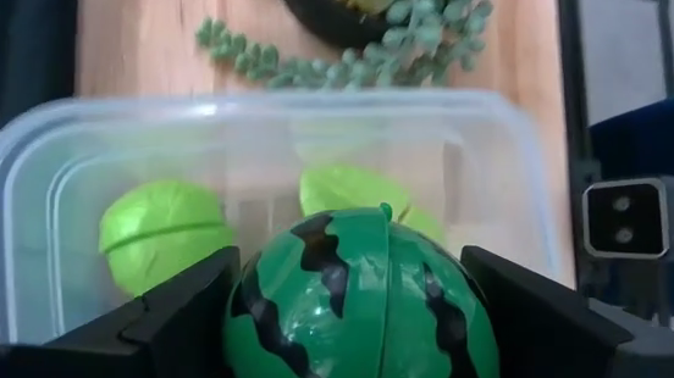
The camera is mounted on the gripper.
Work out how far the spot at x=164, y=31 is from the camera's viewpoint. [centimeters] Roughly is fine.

Approximately 19 cm.

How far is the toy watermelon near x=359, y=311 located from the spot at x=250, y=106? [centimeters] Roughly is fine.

Approximately 7 cm.

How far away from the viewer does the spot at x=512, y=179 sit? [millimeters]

Approximately 156 mm.

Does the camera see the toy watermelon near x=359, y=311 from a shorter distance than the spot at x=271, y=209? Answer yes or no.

Yes.

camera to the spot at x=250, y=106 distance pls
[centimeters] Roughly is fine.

Approximately 12 cm.

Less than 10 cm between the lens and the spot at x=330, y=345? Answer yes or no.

Yes.

